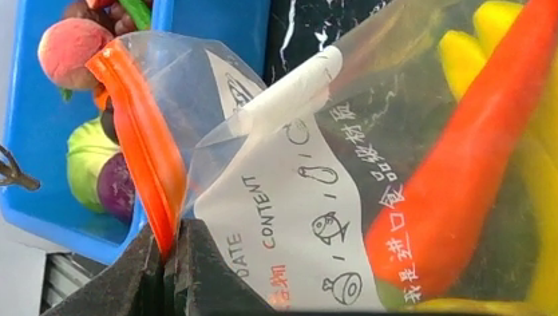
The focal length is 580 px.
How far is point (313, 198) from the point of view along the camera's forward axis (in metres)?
0.18

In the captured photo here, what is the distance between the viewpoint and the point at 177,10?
0.40 m

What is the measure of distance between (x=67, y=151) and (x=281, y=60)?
0.28m

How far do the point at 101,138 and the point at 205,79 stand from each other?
38.6 centimetres

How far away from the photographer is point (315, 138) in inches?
7.33

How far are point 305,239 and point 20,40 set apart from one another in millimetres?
530

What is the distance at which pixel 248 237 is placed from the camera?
157 millimetres

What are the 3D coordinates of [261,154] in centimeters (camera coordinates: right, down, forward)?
(-0.6, -0.1, 17.0)

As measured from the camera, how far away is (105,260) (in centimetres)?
41.0

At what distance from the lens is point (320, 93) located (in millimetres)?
197

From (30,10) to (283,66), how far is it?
0.30 metres

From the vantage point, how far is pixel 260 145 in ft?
0.56

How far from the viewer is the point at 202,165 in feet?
0.50

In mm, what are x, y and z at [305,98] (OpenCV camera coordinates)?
(8, -19, 190)

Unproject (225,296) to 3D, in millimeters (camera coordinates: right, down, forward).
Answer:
(-9, 22, 92)

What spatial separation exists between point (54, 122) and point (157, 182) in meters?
0.52

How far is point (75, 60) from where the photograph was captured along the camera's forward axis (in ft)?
1.73

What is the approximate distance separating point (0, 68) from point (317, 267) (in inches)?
25.32
